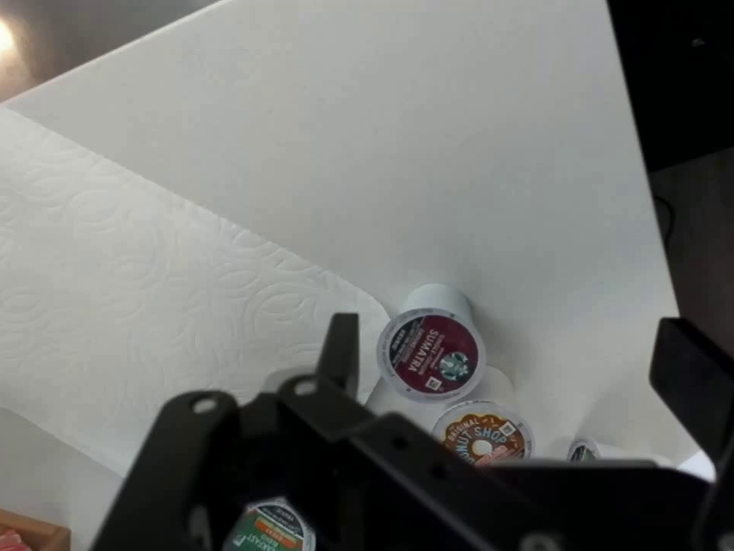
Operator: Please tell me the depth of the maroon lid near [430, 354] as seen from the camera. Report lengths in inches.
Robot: 9.8
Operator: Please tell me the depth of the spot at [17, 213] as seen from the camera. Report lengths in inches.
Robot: 12.2
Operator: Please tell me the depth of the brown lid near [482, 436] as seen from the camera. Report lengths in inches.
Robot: 10.2
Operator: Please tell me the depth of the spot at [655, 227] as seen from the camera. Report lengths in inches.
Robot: 10.1
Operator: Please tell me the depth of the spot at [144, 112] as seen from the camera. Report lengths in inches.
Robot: 11.0
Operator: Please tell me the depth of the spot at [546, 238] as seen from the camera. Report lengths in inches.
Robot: 10.5
